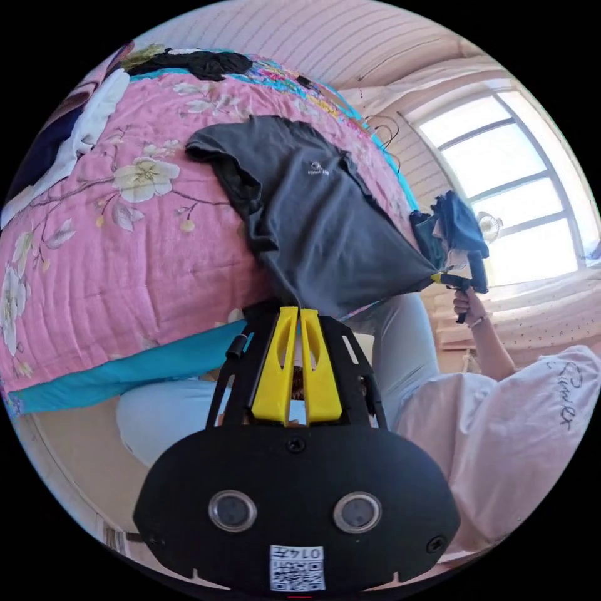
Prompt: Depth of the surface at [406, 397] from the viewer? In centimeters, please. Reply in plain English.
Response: Looking through the camera, the surface at [406, 397] is about 32.3 cm away.

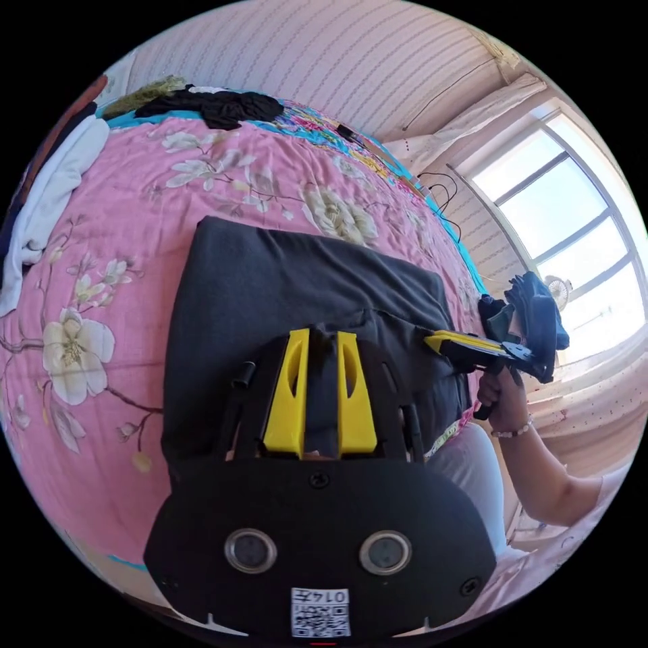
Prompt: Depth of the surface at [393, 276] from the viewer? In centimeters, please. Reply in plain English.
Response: Looking through the camera, the surface at [393, 276] is about 28.8 cm away.

